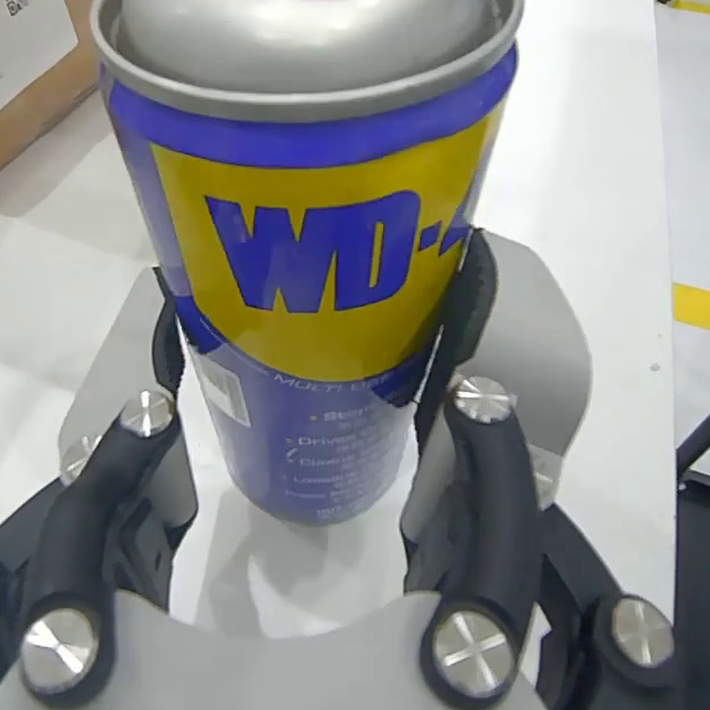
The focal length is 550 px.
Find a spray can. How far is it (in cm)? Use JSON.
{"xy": [306, 52], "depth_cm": 6.3}
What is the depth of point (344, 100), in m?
0.06
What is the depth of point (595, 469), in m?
0.18
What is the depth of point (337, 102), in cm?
6.1
